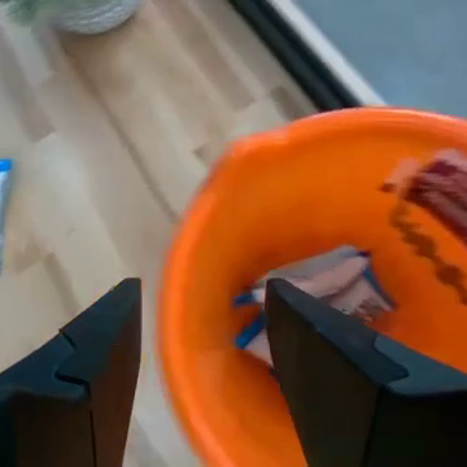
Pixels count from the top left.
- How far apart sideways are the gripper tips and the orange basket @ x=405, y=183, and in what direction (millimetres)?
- About 102mm right, I think.
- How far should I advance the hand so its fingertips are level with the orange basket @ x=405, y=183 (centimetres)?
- About 10.5cm along the axis.
